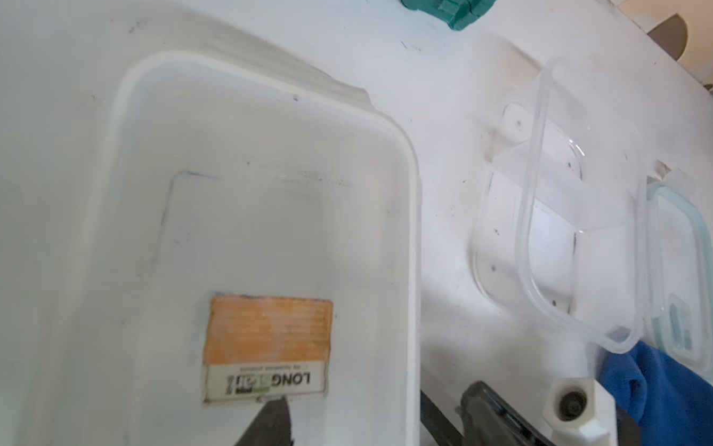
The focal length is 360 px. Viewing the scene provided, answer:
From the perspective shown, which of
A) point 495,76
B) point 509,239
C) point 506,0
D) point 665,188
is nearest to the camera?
point 509,239

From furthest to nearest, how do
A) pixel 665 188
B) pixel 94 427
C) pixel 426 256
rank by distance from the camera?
pixel 665 188 > pixel 426 256 > pixel 94 427

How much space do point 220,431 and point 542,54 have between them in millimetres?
406

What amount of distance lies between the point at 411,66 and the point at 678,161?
0.445 m

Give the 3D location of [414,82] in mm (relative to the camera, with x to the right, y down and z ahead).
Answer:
(45, -99, 267)

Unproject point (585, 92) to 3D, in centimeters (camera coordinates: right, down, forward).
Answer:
(25.8, -13.7, 38.2)

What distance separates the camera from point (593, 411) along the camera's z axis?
0.172 m

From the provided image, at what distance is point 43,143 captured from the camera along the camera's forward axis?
0.164 metres

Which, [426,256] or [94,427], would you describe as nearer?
[94,427]

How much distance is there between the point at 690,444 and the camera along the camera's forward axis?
0.906 feet

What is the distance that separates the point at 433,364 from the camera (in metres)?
0.233

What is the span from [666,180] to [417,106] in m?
0.364

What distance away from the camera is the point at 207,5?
0.206 meters

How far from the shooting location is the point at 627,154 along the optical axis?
0.401 meters

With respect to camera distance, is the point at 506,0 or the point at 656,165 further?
the point at 656,165

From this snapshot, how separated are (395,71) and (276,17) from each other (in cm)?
8.9

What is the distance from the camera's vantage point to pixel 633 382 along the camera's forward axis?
287 millimetres

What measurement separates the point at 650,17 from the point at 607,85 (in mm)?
217

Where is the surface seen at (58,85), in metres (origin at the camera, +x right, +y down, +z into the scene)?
(-0.135, -0.059, 0.170)

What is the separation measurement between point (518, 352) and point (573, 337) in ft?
0.236

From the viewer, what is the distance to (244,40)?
21.3cm

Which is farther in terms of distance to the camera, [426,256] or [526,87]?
[526,87]

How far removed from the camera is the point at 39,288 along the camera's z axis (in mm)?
155
